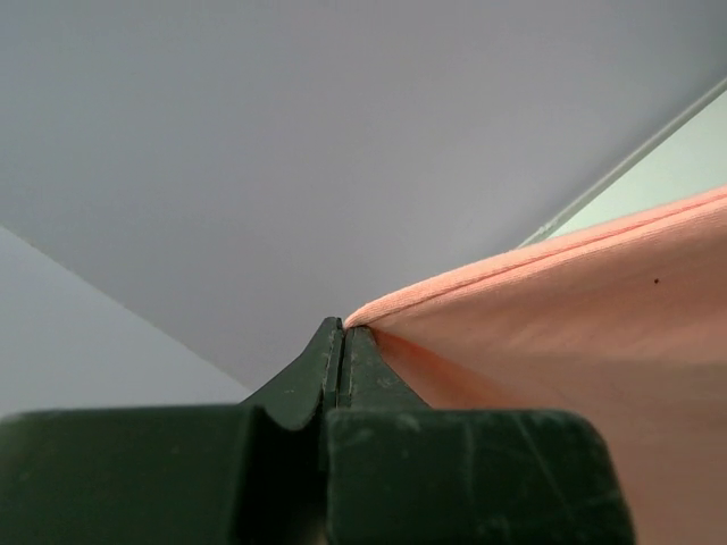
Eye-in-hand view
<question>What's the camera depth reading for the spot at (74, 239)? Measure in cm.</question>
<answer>61.9 cm</answer>
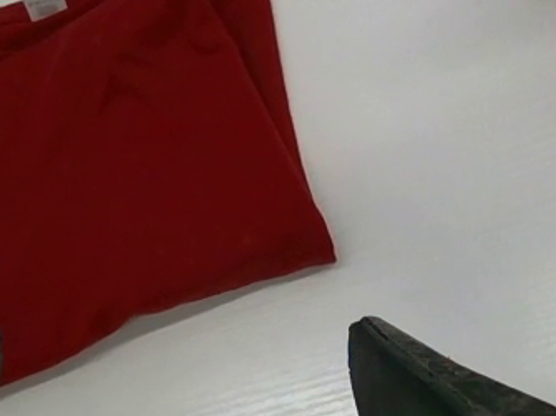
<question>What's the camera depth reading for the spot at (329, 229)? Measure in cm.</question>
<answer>33.5 cm</answer>
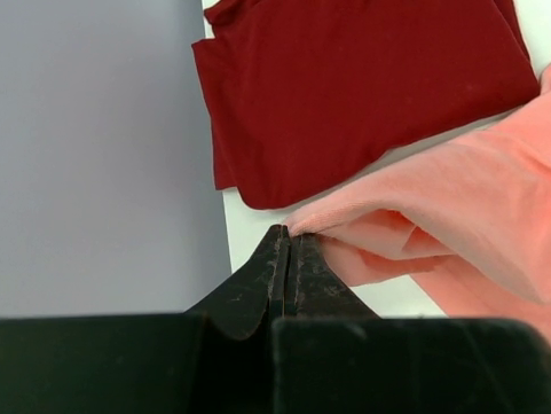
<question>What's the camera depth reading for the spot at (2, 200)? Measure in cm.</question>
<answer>32.7 cm</answer>
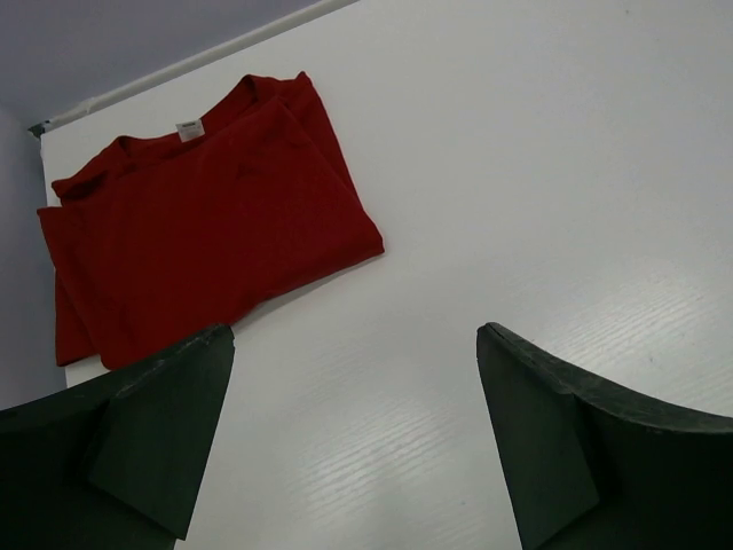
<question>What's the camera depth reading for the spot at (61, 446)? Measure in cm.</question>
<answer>7.0 cm</answer>
